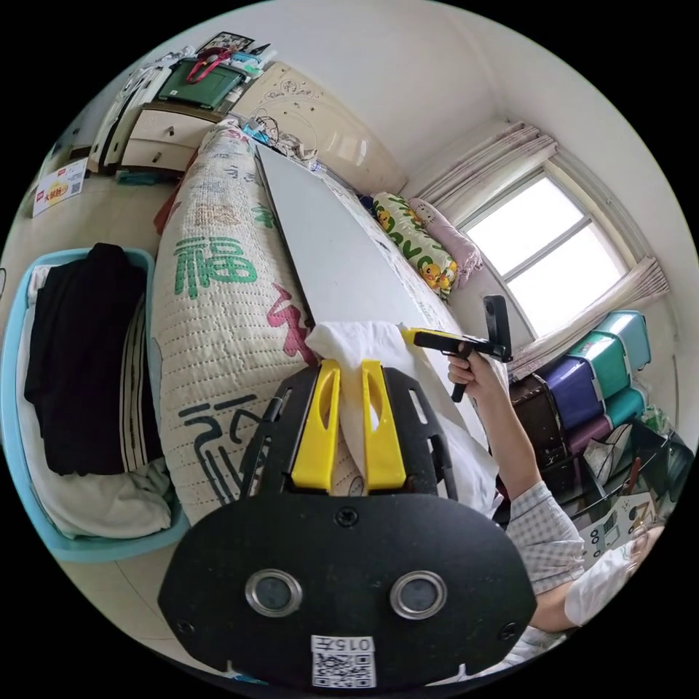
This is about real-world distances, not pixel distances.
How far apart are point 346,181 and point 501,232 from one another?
7.447ft

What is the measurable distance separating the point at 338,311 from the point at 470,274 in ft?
8.586

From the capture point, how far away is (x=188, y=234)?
0.246 meters

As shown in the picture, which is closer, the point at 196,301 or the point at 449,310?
the point at 196,301

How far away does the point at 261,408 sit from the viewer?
19.4cm

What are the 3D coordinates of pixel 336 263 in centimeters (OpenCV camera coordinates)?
(-3.6, -23.1, 48.0)

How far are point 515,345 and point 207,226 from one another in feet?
9.097

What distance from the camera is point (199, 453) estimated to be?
145 millimetres

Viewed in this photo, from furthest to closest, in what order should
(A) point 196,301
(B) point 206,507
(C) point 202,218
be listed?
(C) point 202,218 > (A) point 196,301 > (B) point 206,507

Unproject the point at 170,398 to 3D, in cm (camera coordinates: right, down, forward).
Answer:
(-18.3, 4.3, 15.7)

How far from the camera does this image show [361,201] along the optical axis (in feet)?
6.822

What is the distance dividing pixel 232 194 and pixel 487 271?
2.768m

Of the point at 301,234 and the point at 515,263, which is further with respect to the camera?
the point at 515,263

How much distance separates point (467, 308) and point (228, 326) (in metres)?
2.736

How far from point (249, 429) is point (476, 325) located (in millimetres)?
2729

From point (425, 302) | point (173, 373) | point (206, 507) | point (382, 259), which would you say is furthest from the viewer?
point (425, 302)

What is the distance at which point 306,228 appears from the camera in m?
0.480

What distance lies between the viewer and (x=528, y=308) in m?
2.002

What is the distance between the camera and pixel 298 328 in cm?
29.6

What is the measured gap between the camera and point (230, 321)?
0.720ft

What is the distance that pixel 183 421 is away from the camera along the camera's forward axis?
152 mm

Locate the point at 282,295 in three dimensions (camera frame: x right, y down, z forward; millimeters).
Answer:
(-110, -97, 309)

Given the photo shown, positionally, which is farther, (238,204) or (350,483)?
(238,204)
